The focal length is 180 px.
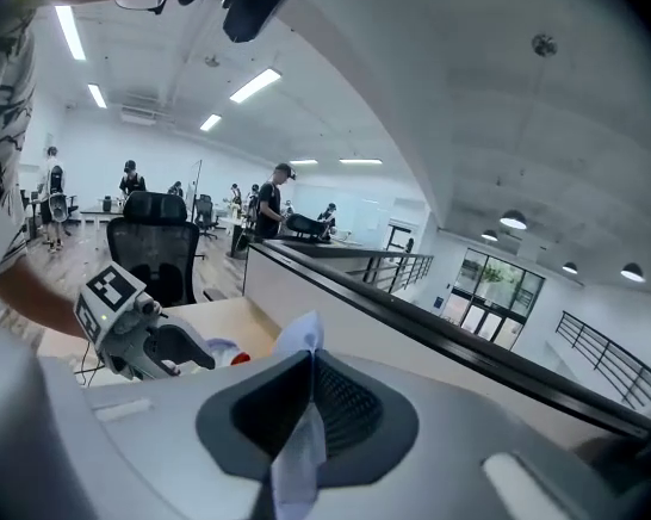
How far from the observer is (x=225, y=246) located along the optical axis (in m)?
4.11

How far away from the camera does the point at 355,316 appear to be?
1.484 feet

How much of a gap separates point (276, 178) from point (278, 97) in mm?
2637

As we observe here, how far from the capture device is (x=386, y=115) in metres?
1.24

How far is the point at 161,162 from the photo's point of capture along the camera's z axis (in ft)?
11.07

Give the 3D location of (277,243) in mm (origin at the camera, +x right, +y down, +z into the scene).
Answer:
(-229, -77, 835)

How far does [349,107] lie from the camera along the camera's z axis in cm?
313.6

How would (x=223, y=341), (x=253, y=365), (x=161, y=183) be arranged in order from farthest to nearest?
1. (x=161, y=183)
2. (x=223, y=341)
3. (x=253, y=365)

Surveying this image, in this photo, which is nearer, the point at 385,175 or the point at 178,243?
the point at 178,243

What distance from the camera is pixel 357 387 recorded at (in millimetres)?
69

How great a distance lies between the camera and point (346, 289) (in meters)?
0.51

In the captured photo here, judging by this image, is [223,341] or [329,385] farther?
[223,341]

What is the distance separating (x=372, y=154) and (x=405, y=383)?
214.89 inches

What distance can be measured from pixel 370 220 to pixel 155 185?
606.8 cm

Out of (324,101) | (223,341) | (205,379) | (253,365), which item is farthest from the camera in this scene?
(324,101)

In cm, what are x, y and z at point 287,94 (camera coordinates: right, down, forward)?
(-72.0, -340.4, 289.6)

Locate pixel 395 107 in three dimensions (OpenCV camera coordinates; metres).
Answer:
(0.557, -1.179, 1.121)

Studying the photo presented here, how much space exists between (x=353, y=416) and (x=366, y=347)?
1.328 feet

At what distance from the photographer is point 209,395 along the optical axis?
50 mm

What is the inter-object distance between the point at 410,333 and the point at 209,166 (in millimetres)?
6077

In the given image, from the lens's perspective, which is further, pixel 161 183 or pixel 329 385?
pixel 161 183

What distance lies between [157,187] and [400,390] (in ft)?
19.51

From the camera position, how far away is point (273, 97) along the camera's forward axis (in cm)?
296.7
